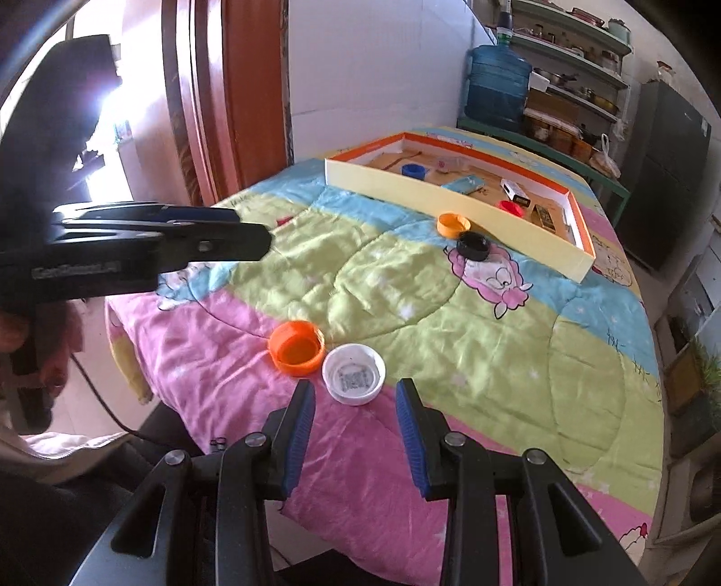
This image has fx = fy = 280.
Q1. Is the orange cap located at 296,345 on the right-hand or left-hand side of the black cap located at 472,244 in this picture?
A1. Left.

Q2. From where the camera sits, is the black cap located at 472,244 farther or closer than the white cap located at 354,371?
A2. Farther.

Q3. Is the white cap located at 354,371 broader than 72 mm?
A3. No.

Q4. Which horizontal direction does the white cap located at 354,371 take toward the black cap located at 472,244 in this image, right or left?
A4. Right.

